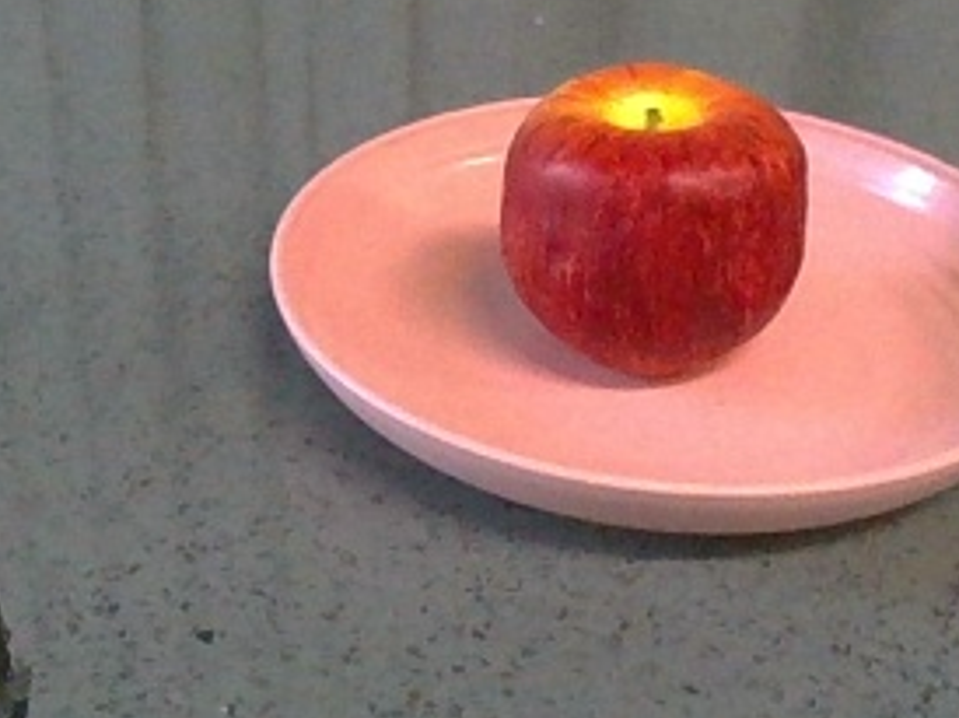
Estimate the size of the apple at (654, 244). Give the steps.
Actual span ≈ 7.4 cm
Opposite edges: (654, 64), (654, 376)
Apparent span = 376 − 64 = 312 px
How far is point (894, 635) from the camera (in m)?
0.267
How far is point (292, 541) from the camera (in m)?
0.290
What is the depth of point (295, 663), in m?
0.260
